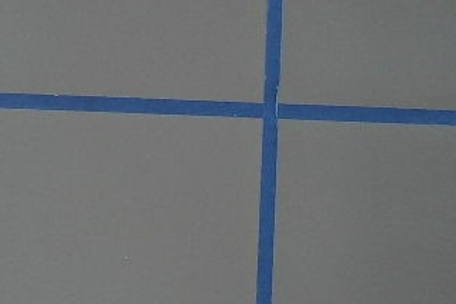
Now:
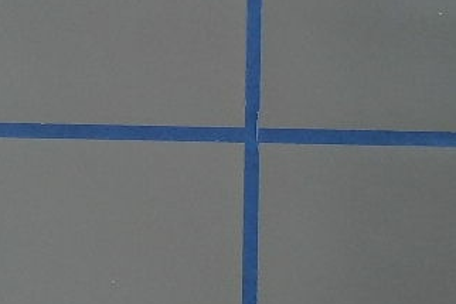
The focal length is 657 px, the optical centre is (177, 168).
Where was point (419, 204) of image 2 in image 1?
[441, 184]
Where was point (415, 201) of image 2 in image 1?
[437, 181]
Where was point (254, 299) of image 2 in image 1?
[269, 278]
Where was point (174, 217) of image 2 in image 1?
[190, 193]
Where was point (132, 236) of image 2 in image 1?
[146, 212]
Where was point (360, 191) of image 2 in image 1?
[380, 170]
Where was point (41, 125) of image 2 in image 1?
[54, 96]
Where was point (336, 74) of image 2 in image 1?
[359, 49]
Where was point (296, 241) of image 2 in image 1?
[314, 220]
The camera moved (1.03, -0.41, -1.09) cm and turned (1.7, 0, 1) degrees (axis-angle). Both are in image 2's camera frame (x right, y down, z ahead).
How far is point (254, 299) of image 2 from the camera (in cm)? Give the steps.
Same point in image 1: (269, 278)
Lens distortion: small
Without the rotation = (269, 278) rotated by (-1.7, 0, -1) degrees = (272, 297)
Parallax in x = 272 - 254 = 18 px
Pixels from centre = 272 - 177 = 95 px
Depth = (focal length * move right - pixels from centre * move ahead) / parallax = (657 * 1.03 - 95 * (-1.09)) / 18 = (676.71 - (-103.55)) / 18 = 780.26 / 18 = 43.3 cm
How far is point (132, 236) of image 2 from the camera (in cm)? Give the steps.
Same point in image 1: (146, 212)
Lens distortion: small
Without the rotation = (146, 212) rotated by (-1.7, 0, -1) degrees = (147, 232)
Parallax in x = 147 - 132 = 15 px
Pixels from centre = 147 - 177 = -30 px
Depth = (focal length * move right - pixels from centre * move ahead) / parallax = (657 * 1.03 - (-30) * (-1.09)) / 15 = (676.71 - 32.7) / 15 = 644.01 / 15 = 42.9 cm
